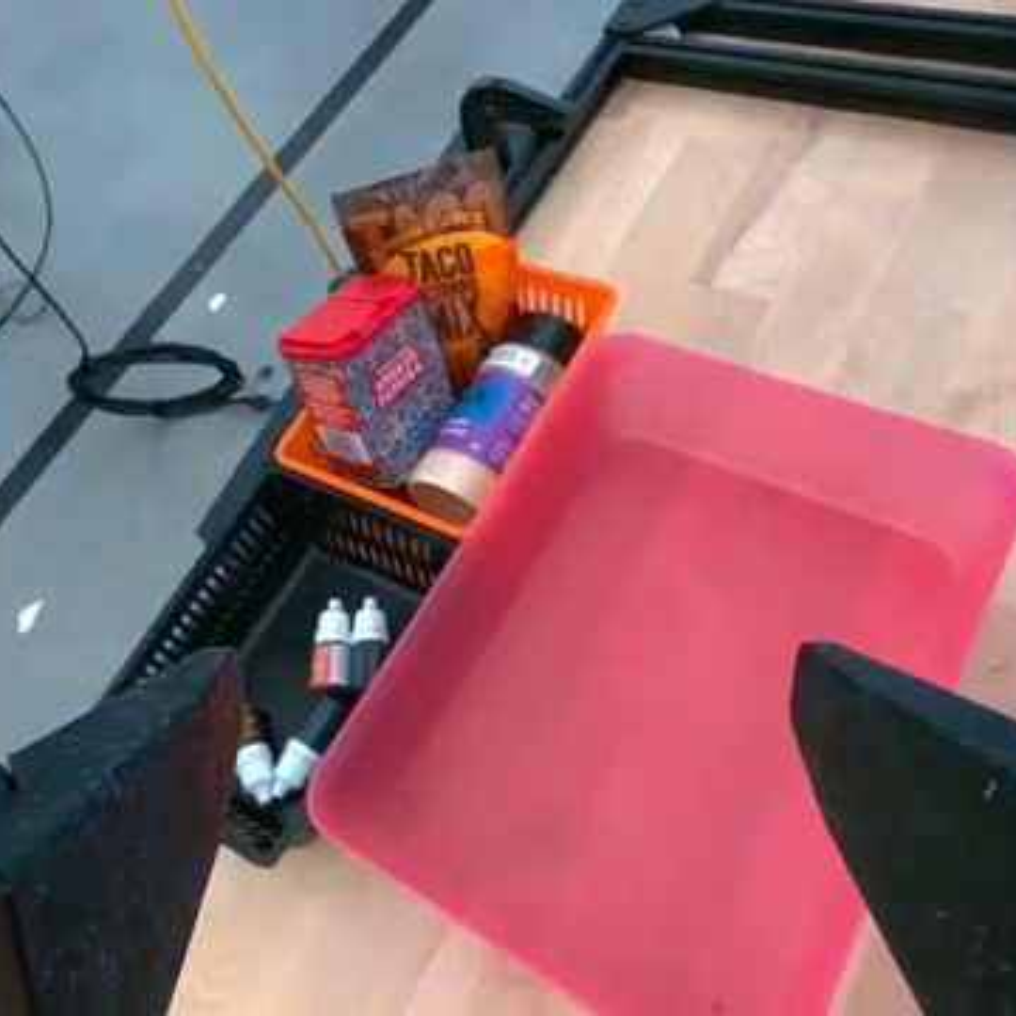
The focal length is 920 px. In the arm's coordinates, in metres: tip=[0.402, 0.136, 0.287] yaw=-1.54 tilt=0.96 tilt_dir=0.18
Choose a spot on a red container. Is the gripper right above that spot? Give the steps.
Red container: pixel (735, 517)
Where the gripper would land: (611, 986)
Error right in the picture ≈ 0.079 m
Error up in the picture ≈ 0.193 m
Picture right, in the arm's axes = (cos(yaw), sin(yaw)) = (cos(-1.54), sin(-1.54)) = (0.031, -1.000)
Picture up, in the arm's axes = (-sin(yaw), cos(yaw)) = (1.000, 0.031)
Move = error right · picture right + error up · picture up = 0.079 · (0.031, -1.000) + 0.193 · (1.000, 0.031) = (0.195, -0.073) m
Goal = tip + move = (0.402, 0.136) + (0.195, -0.073) = (0.597, 0.063) m
Distance to move = √(0.195² + (-0.073)²) = 0.208 m
Lined up (within 0.02 m)? 0.208 ≥ 0.02, so no
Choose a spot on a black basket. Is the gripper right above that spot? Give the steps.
Black basket: pixel (314, 548)
Where the gripper would land: (611, 986)
Error right in the picture ≈ -0.127 m
Error up in the picture ≈ 0.203 m
Picture right, in the arm's axes = (cos(yaw), sin(yaw)) = (cos(-1.54), sin(-1.54)) = (0.031, -1.000)
Picture up, in the arm's axes = (-sin(yaw), cos(yaw)) = (1.000, 0.031)
Move = error right · picture right + error up · picture up = -0.127 · (0.031, -1.000) + 0.203 · (1.000, 0.031) = (0.199, 0.133) m
Goal = tip + move = (0.402, 0.136) + (0.199, 0.133) = (0.601, 0.269) m
Distance to move = √(0.199² + 0.133²) = 0.239 m
Lined up (within 0.02 m)? 0.239 ≥ 0.02, so no
